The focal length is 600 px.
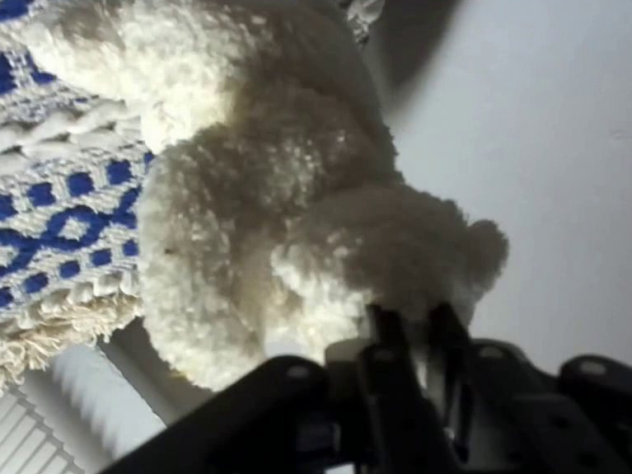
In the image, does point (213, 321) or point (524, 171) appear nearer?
point (213, 321)

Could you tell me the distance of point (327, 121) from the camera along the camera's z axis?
0.607ft

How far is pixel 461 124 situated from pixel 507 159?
64 millimetres

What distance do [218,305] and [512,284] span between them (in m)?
0.47

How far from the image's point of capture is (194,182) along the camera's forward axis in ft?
0.56

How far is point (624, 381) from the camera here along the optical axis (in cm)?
11.8

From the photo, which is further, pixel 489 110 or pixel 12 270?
pixel 489 110

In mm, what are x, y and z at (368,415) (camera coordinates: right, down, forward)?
(9, 30, 100)

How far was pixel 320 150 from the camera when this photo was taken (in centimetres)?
17.9

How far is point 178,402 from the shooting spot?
0.60 m

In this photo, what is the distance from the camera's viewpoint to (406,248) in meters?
0.16

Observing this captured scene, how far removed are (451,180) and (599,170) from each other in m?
0.14

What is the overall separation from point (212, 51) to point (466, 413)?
0.446 feet

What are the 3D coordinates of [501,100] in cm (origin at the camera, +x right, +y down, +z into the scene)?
(18.6, -13.6, 62.4)

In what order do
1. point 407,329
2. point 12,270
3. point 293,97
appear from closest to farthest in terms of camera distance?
point 407,329 < point 293,97 < point 12,270

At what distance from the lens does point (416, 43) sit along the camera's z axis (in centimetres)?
67.5

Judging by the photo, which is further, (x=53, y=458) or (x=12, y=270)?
(x=53, y=458)

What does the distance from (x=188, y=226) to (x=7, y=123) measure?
14.6 centimetres

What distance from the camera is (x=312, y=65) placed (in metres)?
0.20

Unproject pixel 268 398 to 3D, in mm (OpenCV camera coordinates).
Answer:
(-9, 30, 109)

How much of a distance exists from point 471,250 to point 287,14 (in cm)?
9.6

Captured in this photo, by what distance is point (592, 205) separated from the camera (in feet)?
1.83

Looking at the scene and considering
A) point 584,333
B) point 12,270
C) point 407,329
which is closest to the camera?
point 407,329
